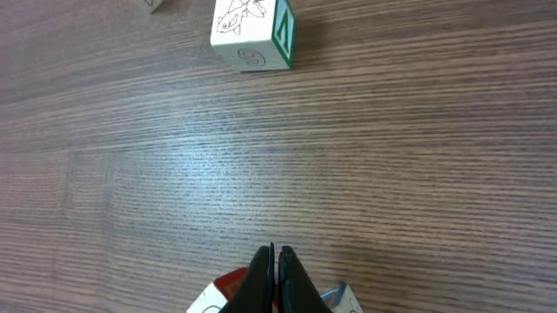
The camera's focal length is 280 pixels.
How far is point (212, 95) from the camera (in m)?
0.160
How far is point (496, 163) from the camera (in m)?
0.111
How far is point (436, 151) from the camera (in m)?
0.118
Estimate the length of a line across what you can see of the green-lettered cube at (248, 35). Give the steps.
Real span ≈ 4.1 cm
Edges: (211, 35), (293, 35)
Apparent span = 293 - 211 = 82 px
